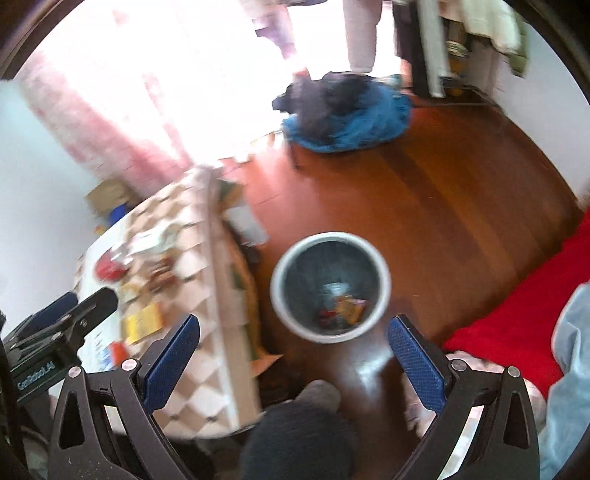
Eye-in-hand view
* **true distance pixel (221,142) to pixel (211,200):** 26.4 inches
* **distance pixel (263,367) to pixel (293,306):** 7.1 inches
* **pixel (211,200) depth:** 21.2 inches
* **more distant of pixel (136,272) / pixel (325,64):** pixel (325,64)
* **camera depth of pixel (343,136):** 33.9 inches
